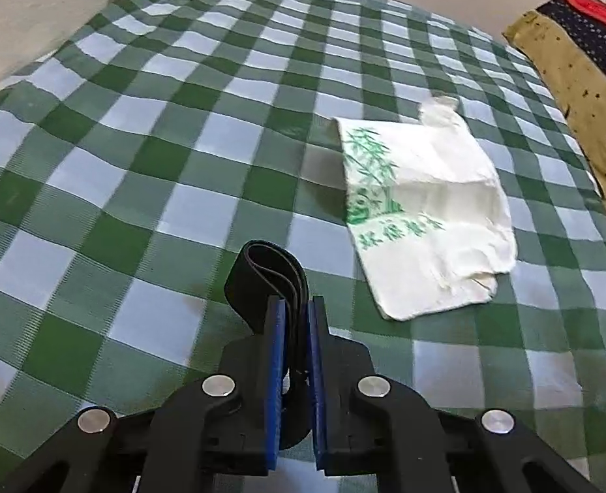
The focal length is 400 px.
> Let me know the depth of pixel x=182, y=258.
168 mm
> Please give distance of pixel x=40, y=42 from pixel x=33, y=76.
92 mm
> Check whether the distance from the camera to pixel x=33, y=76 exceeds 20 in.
no
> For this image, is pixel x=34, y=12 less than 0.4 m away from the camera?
yes
